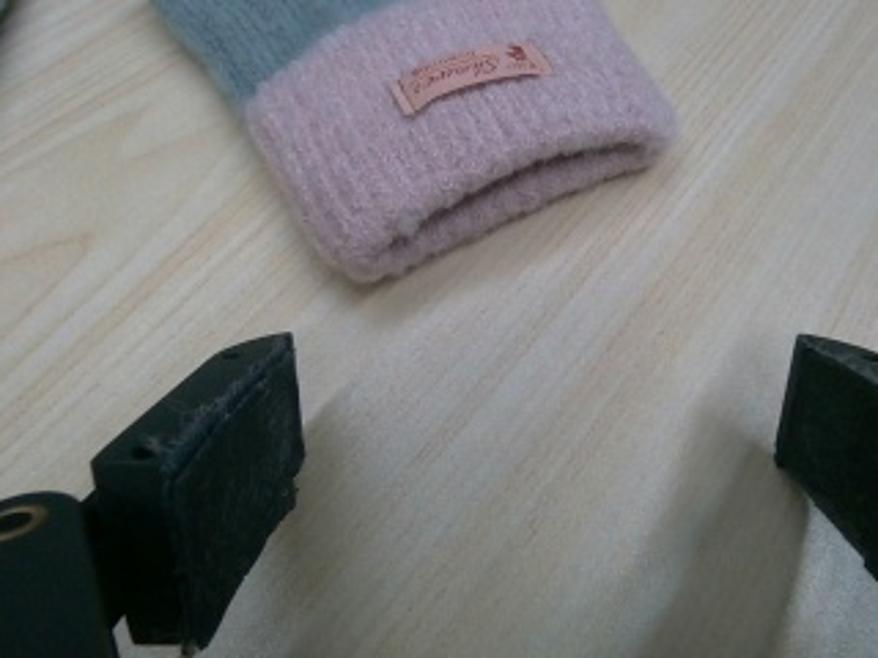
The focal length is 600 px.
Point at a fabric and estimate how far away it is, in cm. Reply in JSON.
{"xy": [401, 185], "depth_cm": 10.9}
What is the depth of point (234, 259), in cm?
12.2
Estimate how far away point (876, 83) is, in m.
0.148
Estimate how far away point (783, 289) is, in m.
0.119
